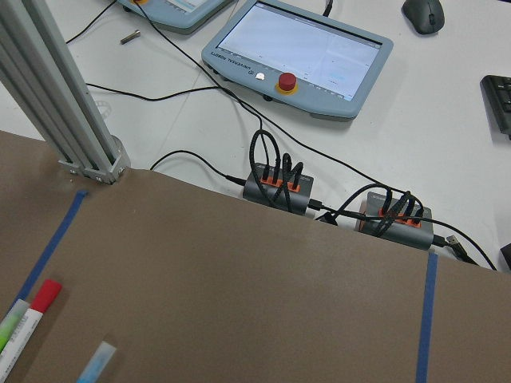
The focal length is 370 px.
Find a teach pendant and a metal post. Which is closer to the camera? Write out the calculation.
Teach pendant: pixel (299, 57), depth ≈ 66.1 cm
Metal post: pixel (55, 104), depth ≈ 32.6 cm
Depths: 32.6 < 66.1
Answer: metal post
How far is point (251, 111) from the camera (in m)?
0.64
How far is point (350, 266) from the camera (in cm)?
40.2
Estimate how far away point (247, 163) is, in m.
0.59
